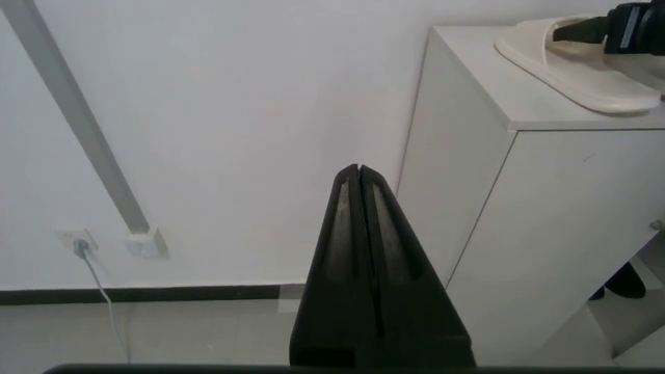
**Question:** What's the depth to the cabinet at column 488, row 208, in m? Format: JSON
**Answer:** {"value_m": 0.411}

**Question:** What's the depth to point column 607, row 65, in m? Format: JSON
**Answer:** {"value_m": 0.414}

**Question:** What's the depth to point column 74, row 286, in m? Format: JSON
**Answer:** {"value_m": 1.040}

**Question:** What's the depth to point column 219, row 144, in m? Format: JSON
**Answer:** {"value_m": 0.717}

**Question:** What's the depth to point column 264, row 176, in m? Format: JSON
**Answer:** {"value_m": 0.781}

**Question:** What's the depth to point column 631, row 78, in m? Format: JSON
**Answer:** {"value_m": 0.383}

